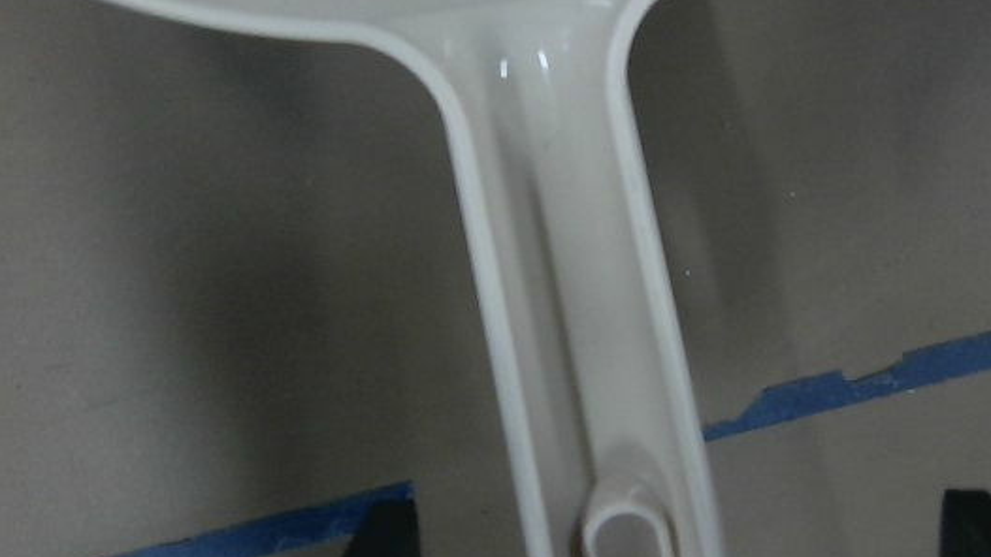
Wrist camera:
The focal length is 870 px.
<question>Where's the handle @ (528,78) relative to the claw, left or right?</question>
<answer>Left for the handle @ (528,78).</answer>
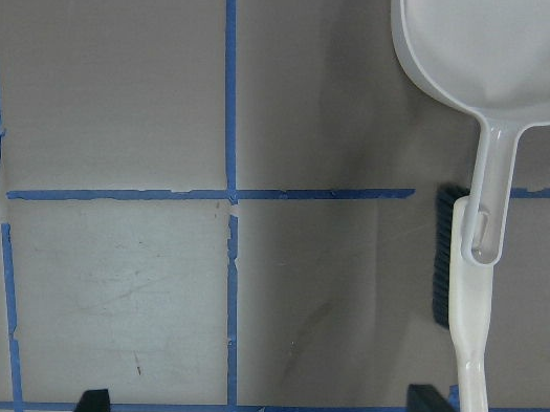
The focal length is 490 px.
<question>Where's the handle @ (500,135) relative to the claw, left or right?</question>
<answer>Right for the handle @ (500,135).</answer>
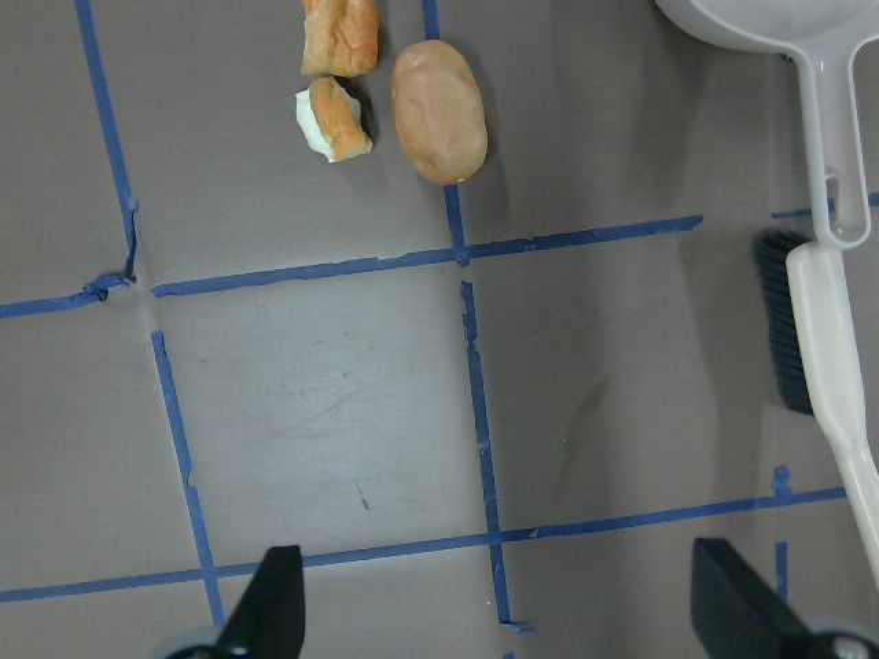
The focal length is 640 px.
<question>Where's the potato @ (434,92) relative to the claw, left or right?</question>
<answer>Left for the potato @ (434,92).</answer>
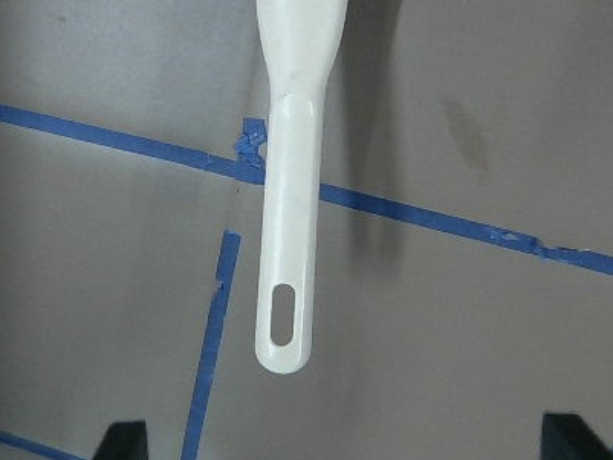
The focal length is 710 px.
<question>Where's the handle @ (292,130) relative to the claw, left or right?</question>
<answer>Left for the handle @ (292,130).</answer>
